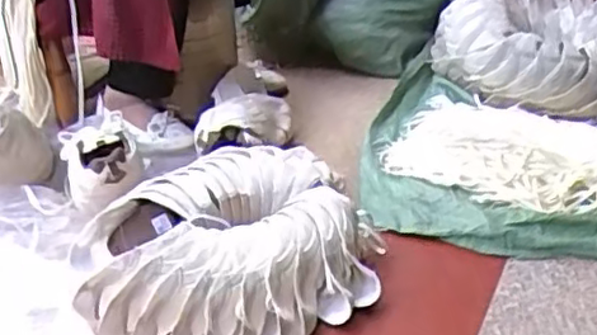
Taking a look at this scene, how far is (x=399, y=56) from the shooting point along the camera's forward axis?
1.755 metres

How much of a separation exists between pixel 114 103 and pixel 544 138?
3.044 feet

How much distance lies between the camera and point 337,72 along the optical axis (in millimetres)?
1854

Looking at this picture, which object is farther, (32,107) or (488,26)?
(32,107)

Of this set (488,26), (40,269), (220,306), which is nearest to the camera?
(220,306)

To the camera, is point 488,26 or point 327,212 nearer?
point 327,212

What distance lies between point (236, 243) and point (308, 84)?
765 millimetres

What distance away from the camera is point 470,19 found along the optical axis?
1.561 m

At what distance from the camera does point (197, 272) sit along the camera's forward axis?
110.3 cm

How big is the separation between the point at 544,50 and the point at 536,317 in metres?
0.561

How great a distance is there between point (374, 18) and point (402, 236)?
64.1 centimetres

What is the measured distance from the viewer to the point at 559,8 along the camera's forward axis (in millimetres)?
1611

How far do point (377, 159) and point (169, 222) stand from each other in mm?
432

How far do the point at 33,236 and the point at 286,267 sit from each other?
510 mm

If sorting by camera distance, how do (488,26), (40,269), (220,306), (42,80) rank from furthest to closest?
(42,80)
(488,26)
(40,269)
(220,306)

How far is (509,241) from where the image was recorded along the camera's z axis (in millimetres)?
1269

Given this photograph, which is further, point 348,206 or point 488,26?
point 488,26

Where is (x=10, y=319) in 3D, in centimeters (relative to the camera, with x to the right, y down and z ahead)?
(-42.5, 22.4, 113.9)

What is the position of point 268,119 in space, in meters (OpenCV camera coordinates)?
(-0.059, -0.095, 1.534)

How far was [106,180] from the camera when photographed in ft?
4.421

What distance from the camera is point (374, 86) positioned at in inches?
67.01

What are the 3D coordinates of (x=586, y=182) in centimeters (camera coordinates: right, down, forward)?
(51.0, 2.6, 133.6)

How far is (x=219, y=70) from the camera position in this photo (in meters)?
1.672
